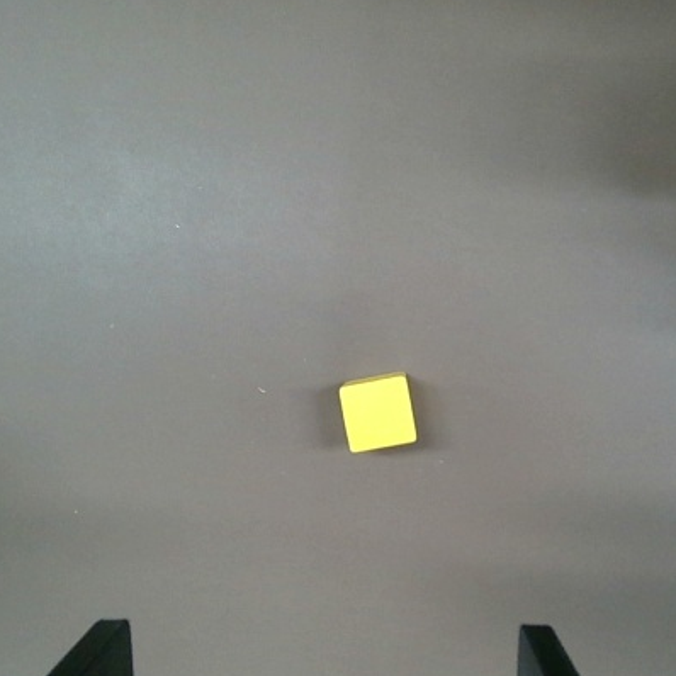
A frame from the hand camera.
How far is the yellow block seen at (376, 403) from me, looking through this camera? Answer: Depth: 47.8 cm.
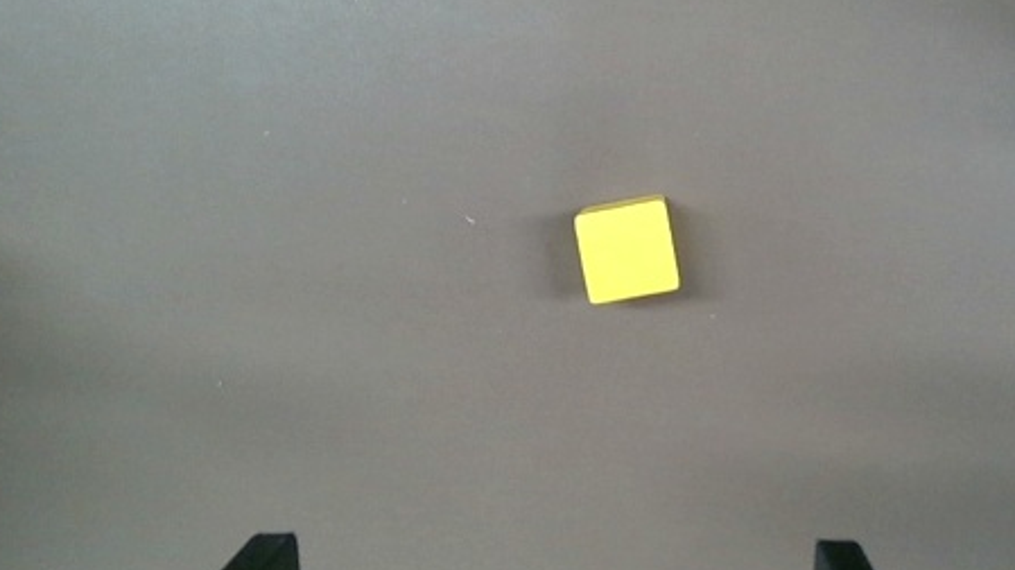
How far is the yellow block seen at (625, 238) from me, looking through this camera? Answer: Depth: 46.9 cm.
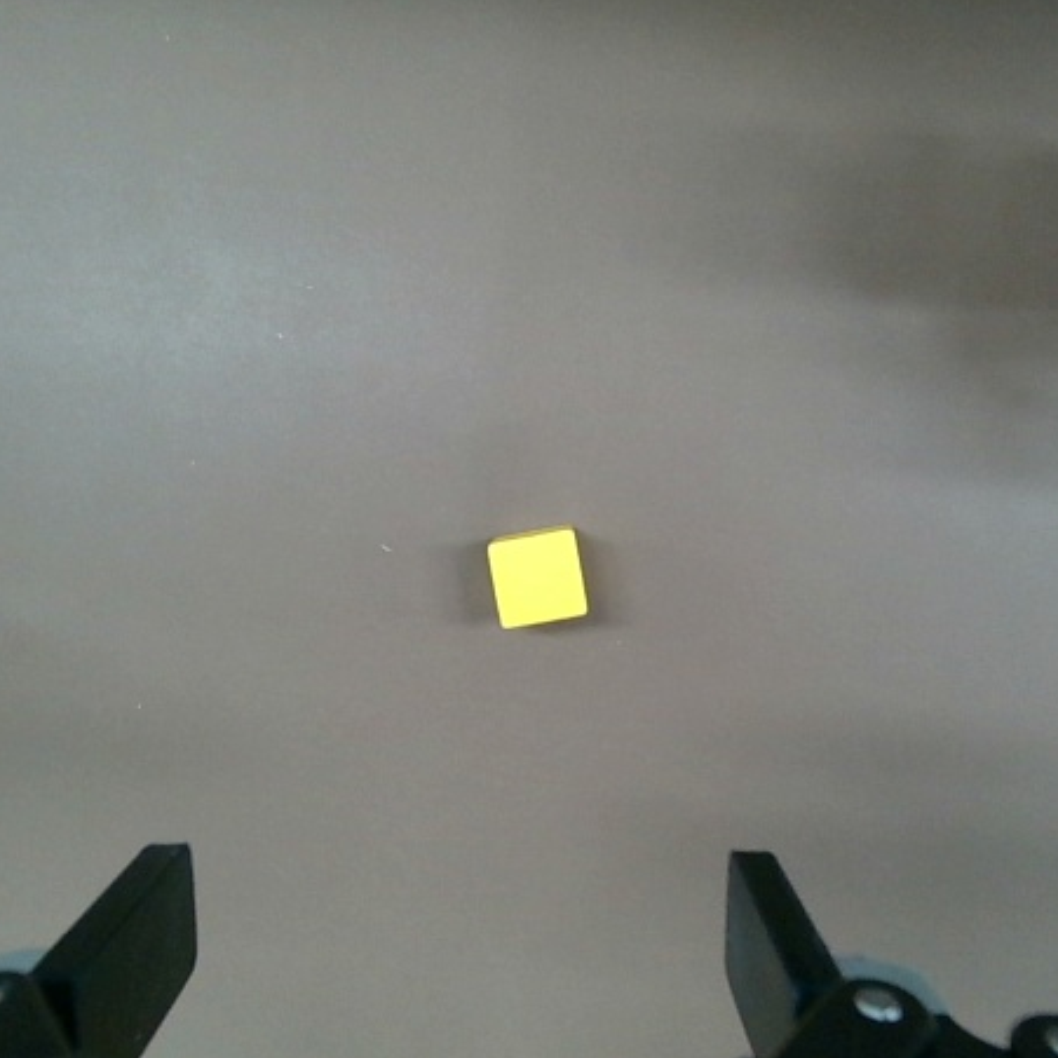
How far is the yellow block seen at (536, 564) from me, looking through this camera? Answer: Depth: 51.1 cm.
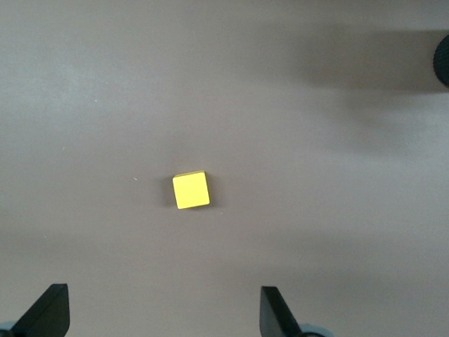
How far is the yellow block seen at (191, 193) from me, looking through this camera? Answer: Depth: 49.7 cm.
